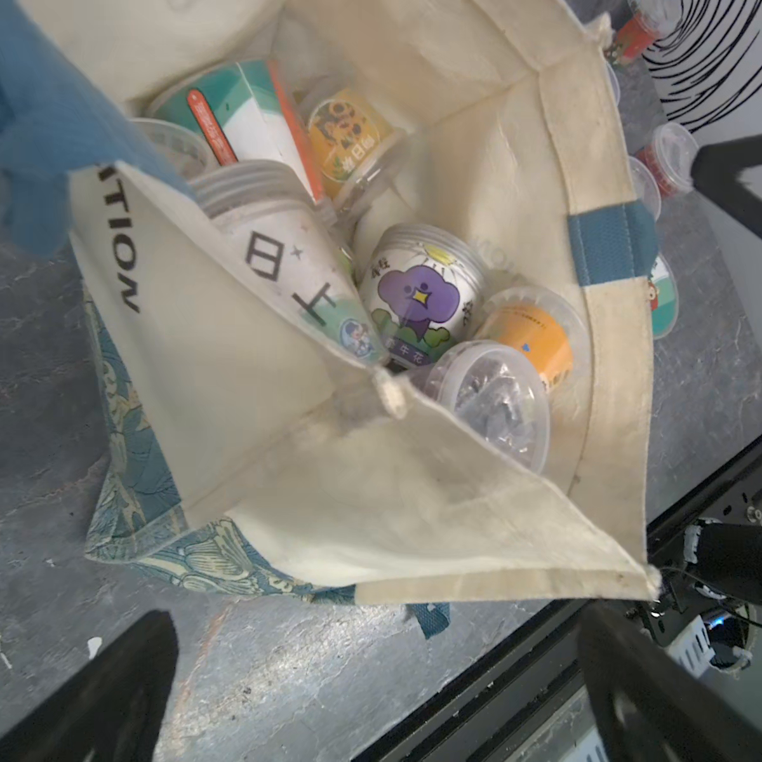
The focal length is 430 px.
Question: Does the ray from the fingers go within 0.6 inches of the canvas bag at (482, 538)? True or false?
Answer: False.

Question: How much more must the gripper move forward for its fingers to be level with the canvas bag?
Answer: Roughly 1.6 inches.

